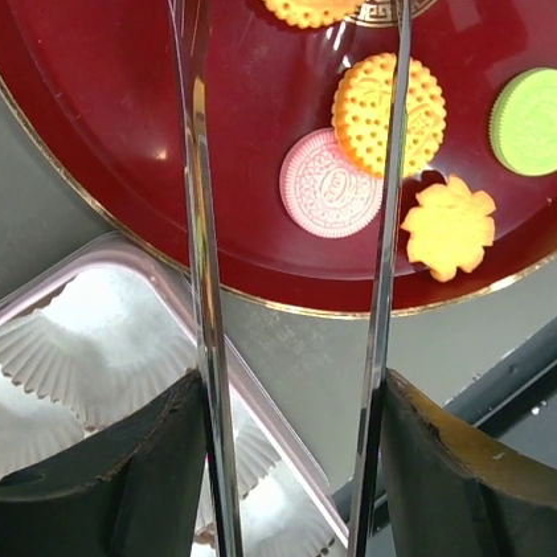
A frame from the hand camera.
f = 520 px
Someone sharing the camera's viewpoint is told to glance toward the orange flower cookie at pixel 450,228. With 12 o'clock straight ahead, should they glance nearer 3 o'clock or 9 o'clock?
3 o'clock

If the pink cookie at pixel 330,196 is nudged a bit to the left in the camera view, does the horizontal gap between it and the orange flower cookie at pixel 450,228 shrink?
no

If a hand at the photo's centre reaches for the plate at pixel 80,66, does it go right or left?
left

